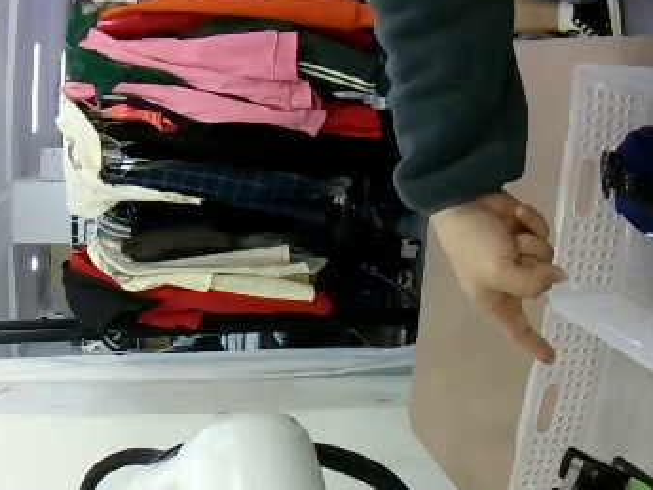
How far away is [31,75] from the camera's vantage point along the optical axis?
5605 millimetres

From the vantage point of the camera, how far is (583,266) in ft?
1.97

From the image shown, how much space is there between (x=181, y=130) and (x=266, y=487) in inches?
61.88

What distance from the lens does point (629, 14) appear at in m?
1.73

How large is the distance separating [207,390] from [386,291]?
3.557 ft

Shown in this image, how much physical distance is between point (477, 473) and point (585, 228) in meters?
0.42

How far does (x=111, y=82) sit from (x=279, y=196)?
0.56 meters

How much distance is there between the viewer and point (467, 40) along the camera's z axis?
42.0cm

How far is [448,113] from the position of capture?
433 millimetres

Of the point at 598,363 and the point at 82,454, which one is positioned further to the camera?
the point at 82,454

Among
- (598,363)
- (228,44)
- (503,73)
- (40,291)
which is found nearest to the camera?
(503,73)

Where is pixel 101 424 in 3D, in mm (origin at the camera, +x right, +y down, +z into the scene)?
(-654, 518, 1885)

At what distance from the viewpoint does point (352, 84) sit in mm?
1851

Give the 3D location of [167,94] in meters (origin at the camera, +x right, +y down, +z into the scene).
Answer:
(-0.413, -0.406, 1.768)

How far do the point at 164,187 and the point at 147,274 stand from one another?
0.32m

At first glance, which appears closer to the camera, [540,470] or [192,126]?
[540,470]

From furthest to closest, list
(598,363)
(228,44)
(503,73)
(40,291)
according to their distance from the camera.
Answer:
(40,291)
(228,44)
(598,363)
(503,73)

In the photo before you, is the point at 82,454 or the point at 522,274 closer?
the point at 522,274

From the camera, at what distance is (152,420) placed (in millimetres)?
1933

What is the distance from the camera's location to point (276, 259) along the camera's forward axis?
2054 millimetres

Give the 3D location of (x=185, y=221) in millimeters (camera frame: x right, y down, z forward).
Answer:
(-413, -73, 1997)

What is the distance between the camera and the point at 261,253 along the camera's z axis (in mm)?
2030

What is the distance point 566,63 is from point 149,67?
1330 mm
